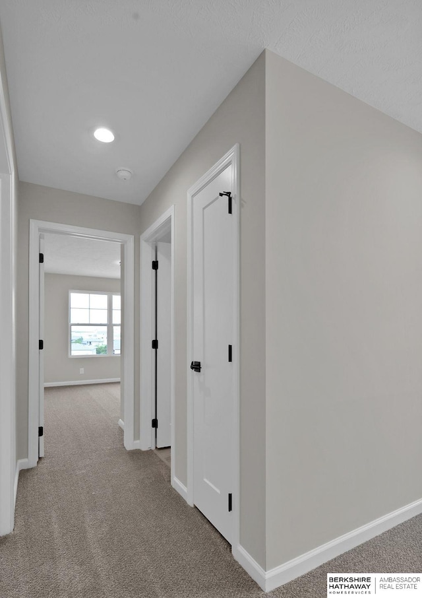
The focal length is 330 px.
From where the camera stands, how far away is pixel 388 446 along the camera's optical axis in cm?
205

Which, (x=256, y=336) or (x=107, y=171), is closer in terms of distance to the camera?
(x=256, y=336)

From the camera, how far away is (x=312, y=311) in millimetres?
1730

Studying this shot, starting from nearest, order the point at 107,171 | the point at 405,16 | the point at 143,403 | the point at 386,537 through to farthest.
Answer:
the point at 405,16 → the point at 386,537 → the point at 107,171 → the point at 143,403

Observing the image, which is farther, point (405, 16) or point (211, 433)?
point (211, 433)

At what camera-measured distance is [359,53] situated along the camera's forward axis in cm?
165

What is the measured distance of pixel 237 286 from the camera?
5.84ft

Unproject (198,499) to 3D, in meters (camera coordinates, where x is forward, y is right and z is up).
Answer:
(2.21, -0.09, -1.32)

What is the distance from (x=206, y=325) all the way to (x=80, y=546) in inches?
56.6

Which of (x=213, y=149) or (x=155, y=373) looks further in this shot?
(x=155, y=373)

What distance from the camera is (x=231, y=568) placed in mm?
1665

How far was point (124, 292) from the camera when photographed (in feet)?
12.1

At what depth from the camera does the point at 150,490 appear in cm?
252

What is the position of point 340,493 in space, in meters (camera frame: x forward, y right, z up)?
(1.80, 0.70, -1.05)

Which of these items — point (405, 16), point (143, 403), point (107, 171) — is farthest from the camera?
point (143, 403)

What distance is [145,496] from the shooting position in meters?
2.43

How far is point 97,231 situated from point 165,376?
163cm

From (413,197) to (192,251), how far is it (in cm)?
157

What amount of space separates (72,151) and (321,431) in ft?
8.39

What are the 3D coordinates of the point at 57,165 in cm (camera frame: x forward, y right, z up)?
(273, -125, 109)

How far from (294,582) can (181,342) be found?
4.94ft

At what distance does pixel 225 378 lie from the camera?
6.34 feet

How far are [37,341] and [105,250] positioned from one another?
2.55 m
